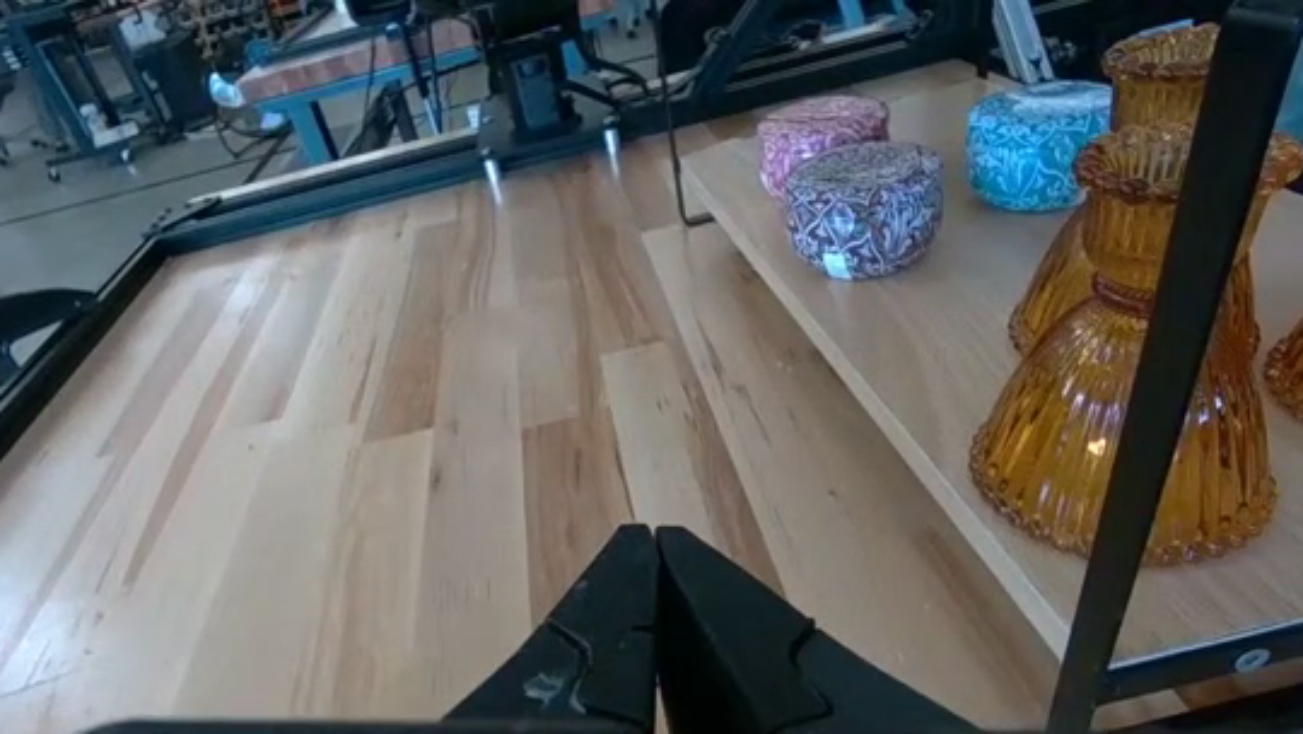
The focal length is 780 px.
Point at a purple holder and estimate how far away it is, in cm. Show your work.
Pixel: (862, 191)
Edges: (787, 211), (939, 211)
Span in pixels = 939 - 787 = 152 px
Real span ≈ 6.0 cm
Distance = focal length × real span / span in pixels = 780 × 6.0 / 152 = 30.8 cm
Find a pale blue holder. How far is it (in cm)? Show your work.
Pixel: (1036, 124)
Edges: (1039, 83), (1039, 211)
Span in pixels = 211 - 83 = 128 px
Real span ≈ 5.7 cm
Distance = focal length × real span / span in pixels = 780 × 5.7 / 128 = 34.7 cm
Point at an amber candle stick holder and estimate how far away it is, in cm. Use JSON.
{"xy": [1046, 443], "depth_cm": 20.2}
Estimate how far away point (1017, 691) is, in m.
0.224
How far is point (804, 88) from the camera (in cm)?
70.0
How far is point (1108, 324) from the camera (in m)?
0.188
